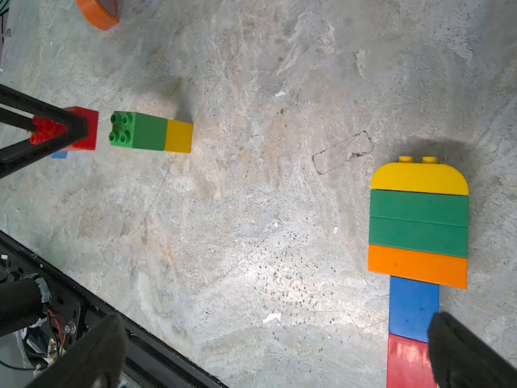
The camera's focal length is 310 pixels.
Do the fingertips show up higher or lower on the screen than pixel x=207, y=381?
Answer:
higher
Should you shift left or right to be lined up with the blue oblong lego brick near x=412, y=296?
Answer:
right
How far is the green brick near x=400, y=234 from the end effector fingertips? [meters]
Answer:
0.158
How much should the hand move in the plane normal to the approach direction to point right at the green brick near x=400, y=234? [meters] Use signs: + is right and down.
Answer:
[0.093, 0.058]
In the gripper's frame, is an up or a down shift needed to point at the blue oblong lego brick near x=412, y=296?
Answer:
down
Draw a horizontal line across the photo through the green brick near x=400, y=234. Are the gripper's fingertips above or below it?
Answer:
below
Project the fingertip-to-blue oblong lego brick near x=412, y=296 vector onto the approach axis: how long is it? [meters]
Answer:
0.092
